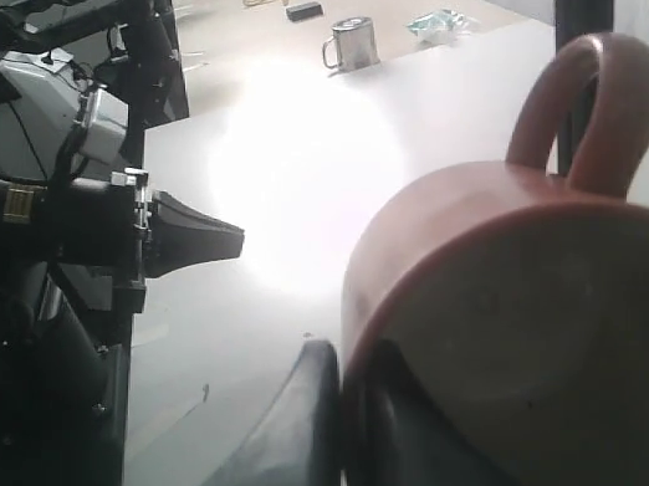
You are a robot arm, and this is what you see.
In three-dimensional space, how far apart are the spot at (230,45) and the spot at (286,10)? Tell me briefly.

The distance from the spot at (230,45) to the spot at (286,10) is 13.1 in.

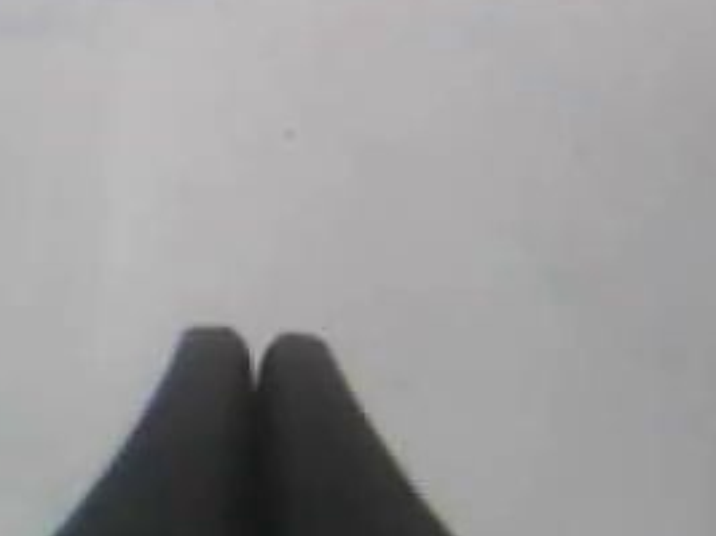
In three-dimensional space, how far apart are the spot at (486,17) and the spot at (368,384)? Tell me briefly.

The distance from the spot at (486,17) to the spot at (368,384) is 7.6 in.

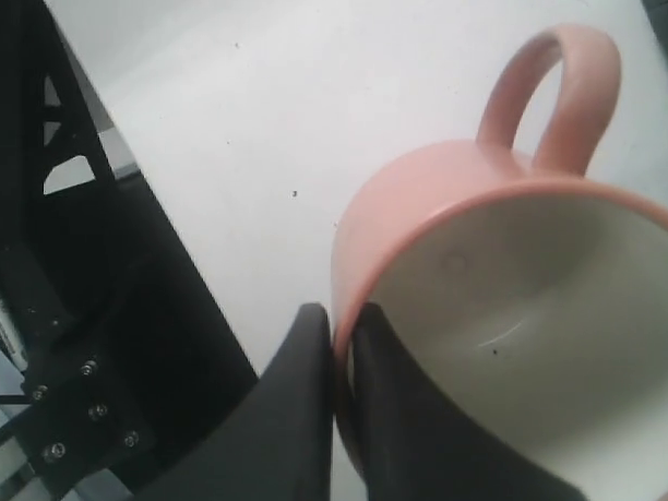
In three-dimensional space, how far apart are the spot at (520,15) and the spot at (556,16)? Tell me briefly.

The distance from the spot at (520,15) to the spot at (556,16) is 0.7 in.

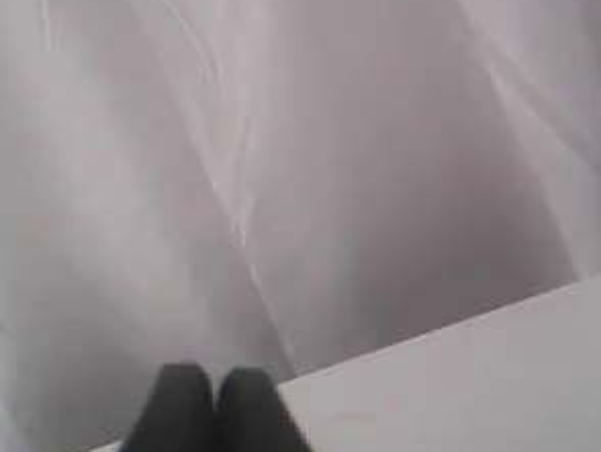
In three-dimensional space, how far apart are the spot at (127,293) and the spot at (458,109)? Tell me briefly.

The distance from the spot at (127,293) to the spot at (458,109) is 12.3 in.

